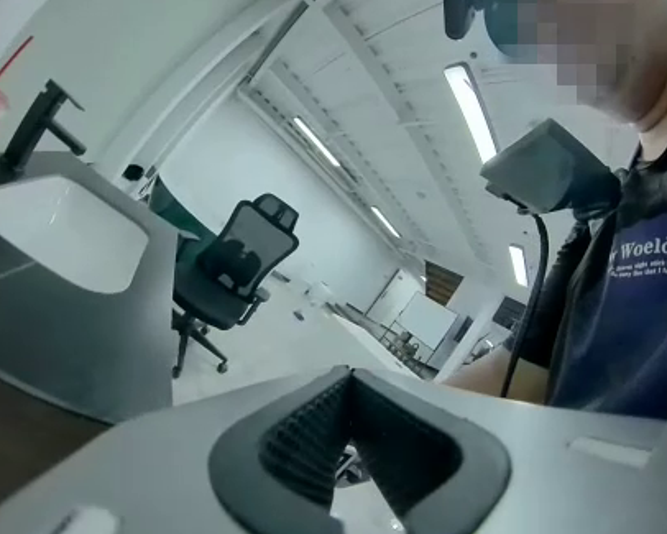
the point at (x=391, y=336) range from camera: 437.4 centimeters.
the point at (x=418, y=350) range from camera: 420.6 centimeters.
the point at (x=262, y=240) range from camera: 164.5 centimeters.
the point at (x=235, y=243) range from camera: 159.7 centimeters.
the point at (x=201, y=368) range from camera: 143.6 centimeters.
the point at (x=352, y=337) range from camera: 231.4 centimeters.
